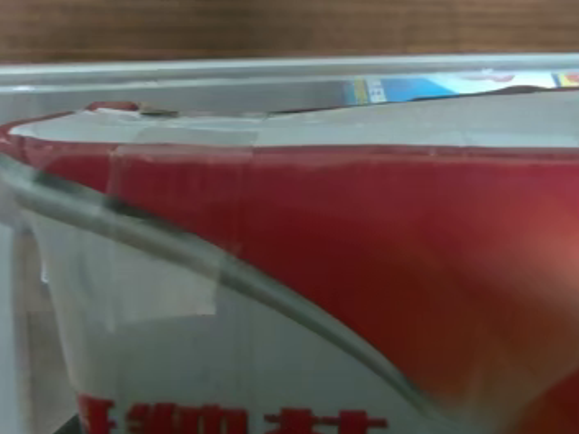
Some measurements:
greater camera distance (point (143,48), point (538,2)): point (538,2)
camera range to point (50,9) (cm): 19.4
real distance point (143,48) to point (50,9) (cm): 3.6
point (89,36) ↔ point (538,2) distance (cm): 20.6
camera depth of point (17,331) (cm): 18.1
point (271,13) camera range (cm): 21.5
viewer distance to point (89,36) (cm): 19.6
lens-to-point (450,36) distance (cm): 23.4
